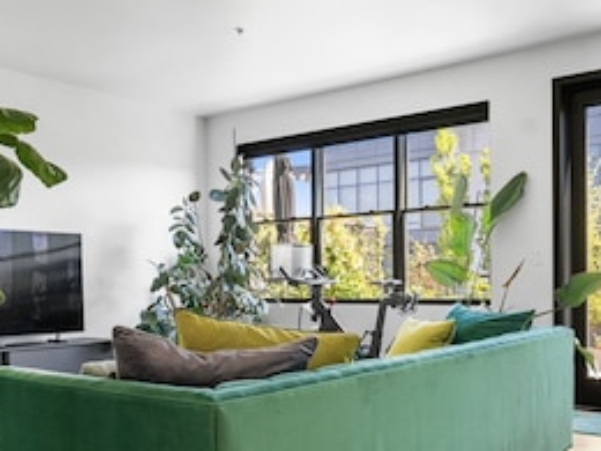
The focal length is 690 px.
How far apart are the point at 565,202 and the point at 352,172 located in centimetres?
200

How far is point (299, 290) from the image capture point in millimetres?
6447

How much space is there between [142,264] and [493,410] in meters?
4.64

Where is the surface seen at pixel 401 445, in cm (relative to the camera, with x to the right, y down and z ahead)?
(29, 63, 189)

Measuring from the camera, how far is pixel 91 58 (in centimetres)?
548

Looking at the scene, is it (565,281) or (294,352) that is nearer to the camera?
(294,352)

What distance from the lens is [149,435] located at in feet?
4.82

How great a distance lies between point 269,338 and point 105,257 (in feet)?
14.7

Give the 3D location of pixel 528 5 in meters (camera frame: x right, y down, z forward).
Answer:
(1.42, -1.34, 4.27)

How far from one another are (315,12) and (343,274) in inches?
97.1

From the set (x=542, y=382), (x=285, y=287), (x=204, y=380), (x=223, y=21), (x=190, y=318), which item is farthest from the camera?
(x=285, y=287)

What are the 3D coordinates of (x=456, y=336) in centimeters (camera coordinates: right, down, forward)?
(64, 45, 270)

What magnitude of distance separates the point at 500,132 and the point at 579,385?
196cm

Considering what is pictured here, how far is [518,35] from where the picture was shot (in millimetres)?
4798

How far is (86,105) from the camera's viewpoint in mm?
6256

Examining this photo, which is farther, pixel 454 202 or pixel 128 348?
pixel 454 202

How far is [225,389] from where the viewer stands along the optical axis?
56.4 inches

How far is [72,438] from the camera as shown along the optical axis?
5.30 feet

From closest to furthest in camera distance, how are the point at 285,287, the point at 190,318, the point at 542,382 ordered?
the point at 190,318, the point at 542,382, the point at 285,287

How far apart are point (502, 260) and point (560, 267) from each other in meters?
0.47

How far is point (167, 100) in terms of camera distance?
21.8ft

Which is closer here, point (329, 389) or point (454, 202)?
point (329, 389)
